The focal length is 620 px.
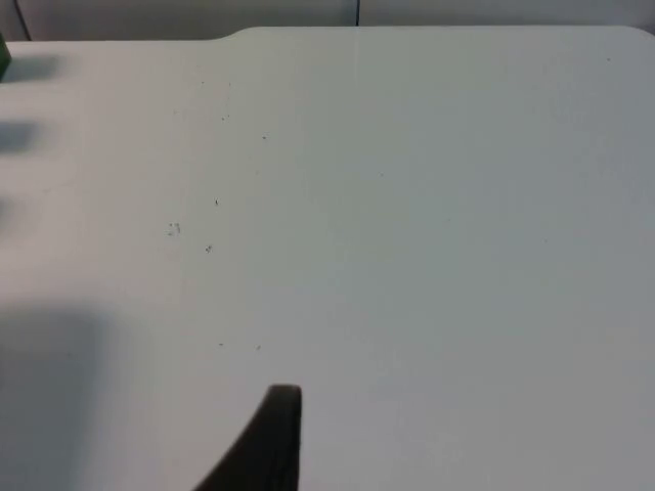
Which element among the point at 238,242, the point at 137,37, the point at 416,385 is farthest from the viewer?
the point at 137,37

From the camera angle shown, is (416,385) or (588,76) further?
(588,76)

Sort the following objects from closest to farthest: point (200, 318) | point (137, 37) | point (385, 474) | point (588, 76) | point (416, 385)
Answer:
point (385, 474)
point (416, 385)
point (200, 318)
point (588, 76)
point (137, 37)

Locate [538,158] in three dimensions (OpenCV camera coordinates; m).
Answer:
(0.201, -0.100, 0.595)

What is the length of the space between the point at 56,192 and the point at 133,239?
0.095 metres

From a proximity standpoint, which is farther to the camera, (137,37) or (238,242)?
(137,37)

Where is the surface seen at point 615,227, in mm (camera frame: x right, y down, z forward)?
(246, -31, 535)

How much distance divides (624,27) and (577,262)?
0.414m

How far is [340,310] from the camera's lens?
0.473 meters

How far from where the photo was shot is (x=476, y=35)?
29.16 inches

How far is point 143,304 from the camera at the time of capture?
18.66 inches

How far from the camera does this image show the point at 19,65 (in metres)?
0.681

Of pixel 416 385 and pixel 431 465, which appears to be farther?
pixel 416 385

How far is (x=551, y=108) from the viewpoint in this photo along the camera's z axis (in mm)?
647

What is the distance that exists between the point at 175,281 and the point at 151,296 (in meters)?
0.021

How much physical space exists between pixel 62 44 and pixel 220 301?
0.421 m

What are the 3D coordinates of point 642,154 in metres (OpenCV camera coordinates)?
(0.300, -0.104, 0.599)

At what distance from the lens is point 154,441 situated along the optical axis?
15.86 inches

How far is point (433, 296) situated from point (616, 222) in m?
0.185

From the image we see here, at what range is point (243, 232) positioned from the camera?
52.5cm

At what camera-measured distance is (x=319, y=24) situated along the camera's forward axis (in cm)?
78.4

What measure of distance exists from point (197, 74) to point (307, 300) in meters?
0.331

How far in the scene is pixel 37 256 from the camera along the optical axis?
50.4cm
